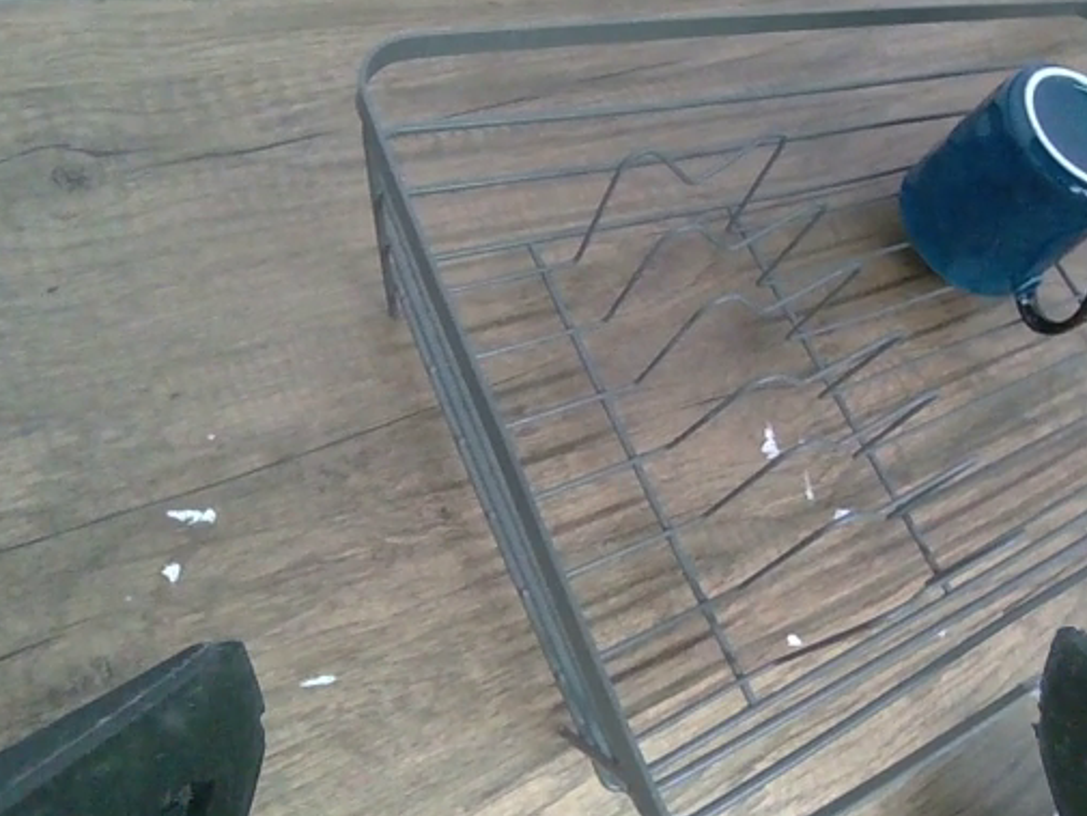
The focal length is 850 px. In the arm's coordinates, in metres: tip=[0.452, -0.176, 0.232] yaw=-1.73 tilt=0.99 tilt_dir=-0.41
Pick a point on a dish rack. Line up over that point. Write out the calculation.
Dish rack: at (795, 483)
Where the gripper would land: (413, 791)
Offset right in the image ≈ 0.153 m
Offset up in the image ≈ 0.127 m
Image right, in the arm's axes = (cos(yaw), sin(yaw)) = (cos(-1.73), sin(-1.73)) = (-0.159, -0.987)
Image up, in the arm's axes = (-sin(yaw), cos(yaw)) = (0.987, -0.159)
Move = offset right × image right + offset up × image up = 0.153 × (-0.159, -0.987) + 0.127 × (0.987, -0.159) = (0.101, -0.171) m
New position = tip + move = (0.452, -0.176) + (0.101, -0.171) = (0.553, -0.347) m
Length of the move = √(0.101² + (-0.171)²) = 0.199 m
Lined up before the move (within 0.02 m)? 0.199 ≥ 0.02, so no
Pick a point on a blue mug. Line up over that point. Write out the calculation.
Blue mug: at (1038, 171)
Where the gripper would land: (413, 791)
Offset right in the image ≈ 0.229 m
Offset up in the image ≈ 0.245 m
Image right, in the arm's axes = (cos(yaw), sin(yaw)) = (cos(-1.73), sin(-1.73)) = (-0.159, -0.987)
Image up, in the arm's axes = (-sin(yaw), cos(yaw)) = (0.987, -0.159)
Move = offset right × image right + offset up × image up = 0.229 × (-0.159, -0.987) + 0.245 × (0.987, -0.159) = (0.205, -0.265) m
New position = tip + move = (0.452, -0.176) + (0.205, -0.265) = (0.657, -0.441) m
Length of the move = √(0.205² + (-0.265)²) = 0.335 m
Lined up before the move (within 0.02 m)? 0.335 ≥ 0.02, so no
